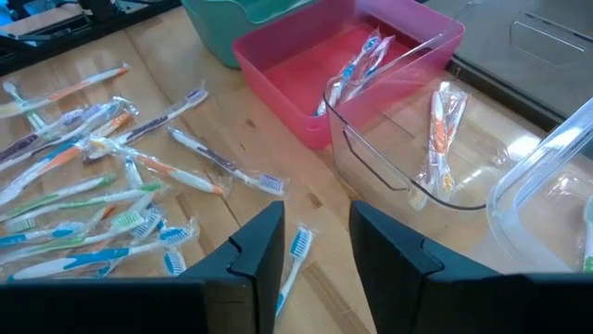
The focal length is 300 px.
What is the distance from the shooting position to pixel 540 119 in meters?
0.36

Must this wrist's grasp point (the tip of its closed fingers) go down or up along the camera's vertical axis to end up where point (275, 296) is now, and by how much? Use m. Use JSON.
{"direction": "down", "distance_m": 0.018}

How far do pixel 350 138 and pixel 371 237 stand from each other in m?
0.19

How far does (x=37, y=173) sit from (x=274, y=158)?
0.30 metres

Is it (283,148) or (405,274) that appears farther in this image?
(283,148)

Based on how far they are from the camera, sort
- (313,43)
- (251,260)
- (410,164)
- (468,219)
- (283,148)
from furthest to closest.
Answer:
1. (313,43)
2. (283,148)
3. (410,164)
4. (468,219)
5. (251,260)

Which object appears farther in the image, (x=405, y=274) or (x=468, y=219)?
(x=468, y=219)

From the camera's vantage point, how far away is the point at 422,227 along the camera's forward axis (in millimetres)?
305

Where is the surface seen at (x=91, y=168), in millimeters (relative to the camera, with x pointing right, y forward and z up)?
(-256, 377, -5)

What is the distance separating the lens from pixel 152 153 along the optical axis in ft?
1.26

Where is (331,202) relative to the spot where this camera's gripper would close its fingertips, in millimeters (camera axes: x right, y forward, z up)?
(29, 220, -23)

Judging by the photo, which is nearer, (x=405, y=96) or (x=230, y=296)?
(x=230, y=296)

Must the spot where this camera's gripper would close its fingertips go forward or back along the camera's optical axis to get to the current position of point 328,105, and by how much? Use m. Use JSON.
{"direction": "forward", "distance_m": 0.159}

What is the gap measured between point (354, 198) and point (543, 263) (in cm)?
19.7

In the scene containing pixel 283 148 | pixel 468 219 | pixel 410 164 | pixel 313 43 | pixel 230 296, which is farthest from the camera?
pixel 313 43

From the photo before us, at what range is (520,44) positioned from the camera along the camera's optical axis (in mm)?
342

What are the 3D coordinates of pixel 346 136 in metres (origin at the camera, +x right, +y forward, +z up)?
(0.045, 0.270, 0.025)

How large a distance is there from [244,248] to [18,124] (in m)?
0.54

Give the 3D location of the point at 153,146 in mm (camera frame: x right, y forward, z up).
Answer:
(-185, 393, 24)

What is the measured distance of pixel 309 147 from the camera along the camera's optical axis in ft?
1.23

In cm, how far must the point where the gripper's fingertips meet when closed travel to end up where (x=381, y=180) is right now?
16.4

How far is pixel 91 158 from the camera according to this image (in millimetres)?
386

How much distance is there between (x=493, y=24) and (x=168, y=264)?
0.45 m

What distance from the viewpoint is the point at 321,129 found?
13.23 inches

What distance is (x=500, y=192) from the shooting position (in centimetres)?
16.3

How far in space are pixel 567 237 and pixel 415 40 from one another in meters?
0.31

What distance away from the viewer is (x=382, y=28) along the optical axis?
0.49 m
